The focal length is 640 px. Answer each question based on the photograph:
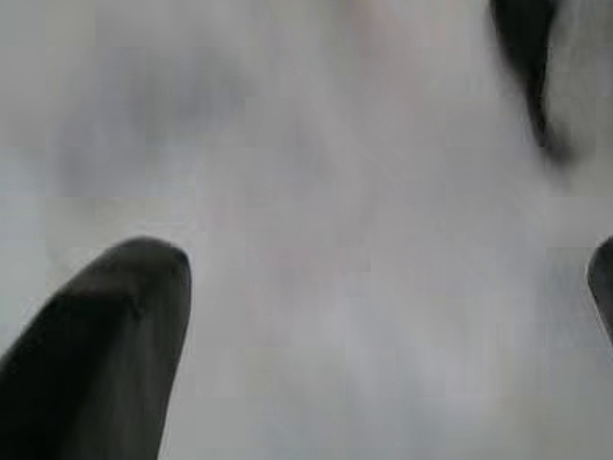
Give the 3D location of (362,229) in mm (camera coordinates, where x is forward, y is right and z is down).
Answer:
(635, 57, 0)

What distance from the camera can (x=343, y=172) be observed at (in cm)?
62.4

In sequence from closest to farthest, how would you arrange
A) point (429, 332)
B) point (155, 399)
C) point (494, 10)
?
point (155, 399) < point (494, 10) < point (429, 332)

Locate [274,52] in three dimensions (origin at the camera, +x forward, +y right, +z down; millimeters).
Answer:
(605, -30, -169)

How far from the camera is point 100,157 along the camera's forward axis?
0.683 meters

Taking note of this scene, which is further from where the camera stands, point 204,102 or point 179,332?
point 204,102

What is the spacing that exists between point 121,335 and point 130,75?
61.7 cm

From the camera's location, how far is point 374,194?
24.55 inches

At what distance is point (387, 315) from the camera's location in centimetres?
65.6

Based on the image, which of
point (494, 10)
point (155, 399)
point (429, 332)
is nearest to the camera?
point (155, 399)

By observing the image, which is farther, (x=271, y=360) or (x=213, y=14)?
(x=271, y=360)

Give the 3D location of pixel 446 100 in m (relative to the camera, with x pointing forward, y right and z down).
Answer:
(0.585, 0.132, -0.121)

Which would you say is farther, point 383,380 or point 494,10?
point 383,380

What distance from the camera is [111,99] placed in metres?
0.659

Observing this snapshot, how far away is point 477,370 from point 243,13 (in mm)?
429

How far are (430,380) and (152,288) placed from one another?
629mm

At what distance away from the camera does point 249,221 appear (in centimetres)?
65.7

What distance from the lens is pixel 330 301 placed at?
66.4 centimetres

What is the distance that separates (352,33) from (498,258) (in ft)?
0.849

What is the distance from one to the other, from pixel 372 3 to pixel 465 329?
0.333 meters

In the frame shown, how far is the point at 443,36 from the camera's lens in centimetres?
57.0

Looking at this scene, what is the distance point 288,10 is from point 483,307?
1.140ft

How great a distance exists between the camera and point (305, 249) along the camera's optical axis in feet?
2.141
